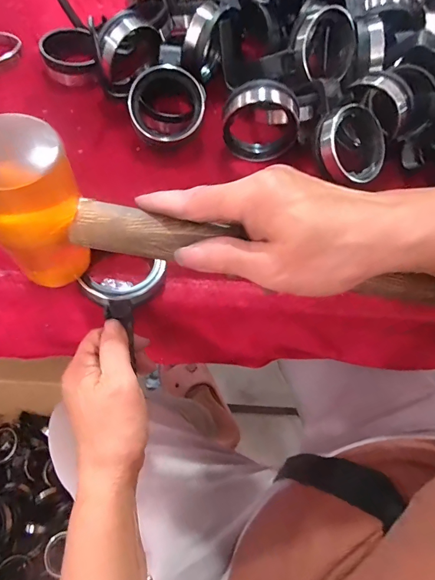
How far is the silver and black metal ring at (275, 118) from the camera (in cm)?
32.9
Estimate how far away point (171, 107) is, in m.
0.331
